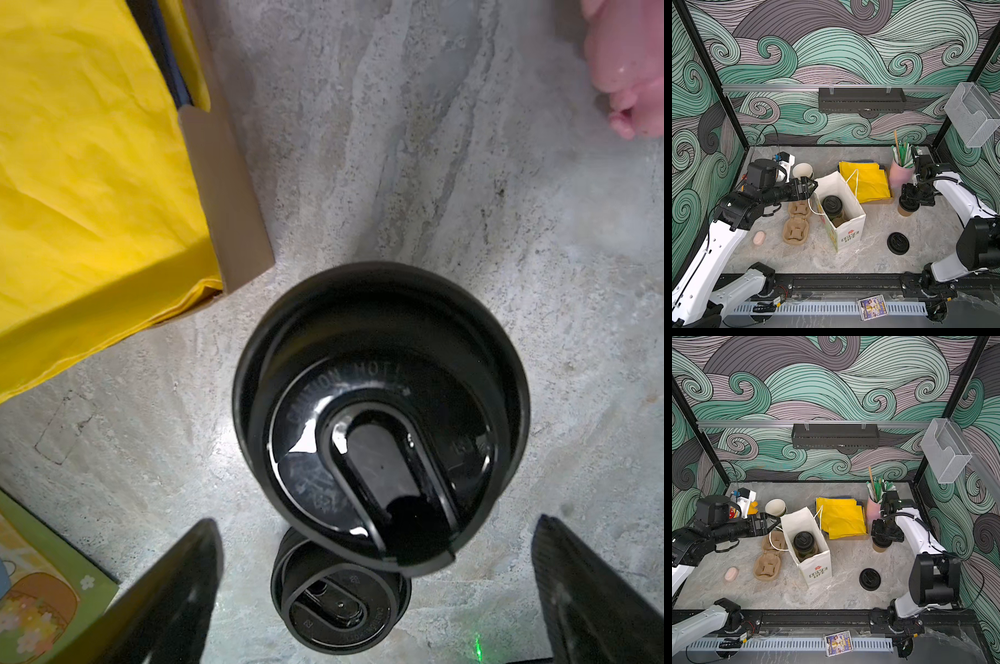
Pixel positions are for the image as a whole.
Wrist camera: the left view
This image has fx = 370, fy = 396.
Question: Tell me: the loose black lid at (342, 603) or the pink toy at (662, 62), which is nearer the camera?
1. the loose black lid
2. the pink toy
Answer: 2

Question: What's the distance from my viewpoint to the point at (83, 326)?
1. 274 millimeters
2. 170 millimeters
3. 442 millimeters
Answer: 2

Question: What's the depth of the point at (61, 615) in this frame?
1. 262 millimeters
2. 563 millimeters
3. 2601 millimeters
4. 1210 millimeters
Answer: 1

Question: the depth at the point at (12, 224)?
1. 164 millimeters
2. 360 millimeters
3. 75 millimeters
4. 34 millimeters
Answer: 1

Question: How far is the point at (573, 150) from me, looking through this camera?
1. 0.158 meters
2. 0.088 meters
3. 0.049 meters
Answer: 1

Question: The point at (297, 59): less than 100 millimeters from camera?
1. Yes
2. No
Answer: 2

